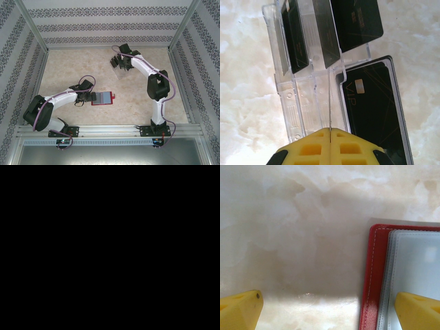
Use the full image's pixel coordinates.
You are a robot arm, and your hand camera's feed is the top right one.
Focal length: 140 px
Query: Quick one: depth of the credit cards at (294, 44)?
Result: Depth: 13.8cm.
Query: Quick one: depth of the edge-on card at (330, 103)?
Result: Depth: 19.7cm.
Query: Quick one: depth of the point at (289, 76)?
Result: Depth: 19.6cm.
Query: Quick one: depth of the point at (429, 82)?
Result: Depth: 20.9cm.
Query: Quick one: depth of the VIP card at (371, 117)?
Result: Depth: 9.7cm.
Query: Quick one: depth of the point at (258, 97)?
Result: Depth: 19.4cm.
